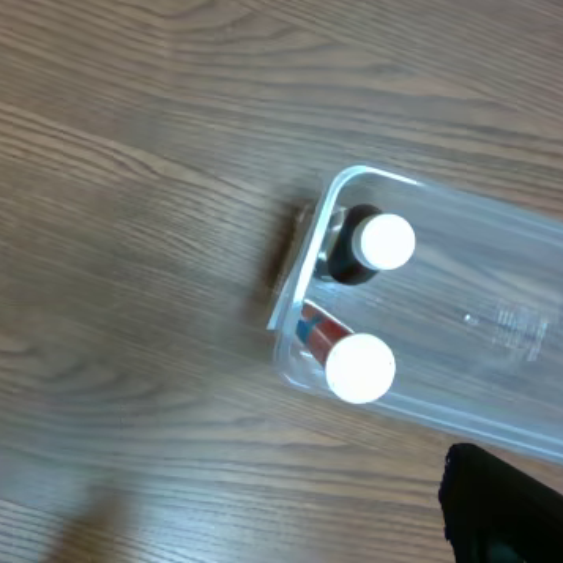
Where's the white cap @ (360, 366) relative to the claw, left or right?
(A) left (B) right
(B) right

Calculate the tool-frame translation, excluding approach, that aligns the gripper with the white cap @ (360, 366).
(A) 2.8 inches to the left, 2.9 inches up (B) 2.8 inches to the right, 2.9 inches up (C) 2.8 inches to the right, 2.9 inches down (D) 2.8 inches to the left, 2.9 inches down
(C) 2.8 inches to the right, 2.9 inches down

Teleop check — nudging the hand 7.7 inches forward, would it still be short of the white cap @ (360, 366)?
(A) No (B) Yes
(A) No

